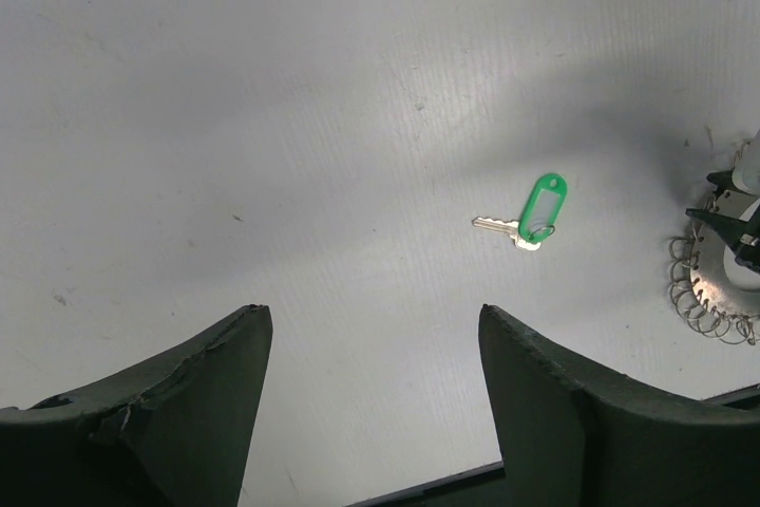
Prompt: Of the gripper's left or right sides in the wrist camera view, which one has the key at <485, 222>?
Response: Right.

Prompt: Quick one, camera's view: which side of the key at <485, 222> is farther from the gripper, left or right?
Response: Right.

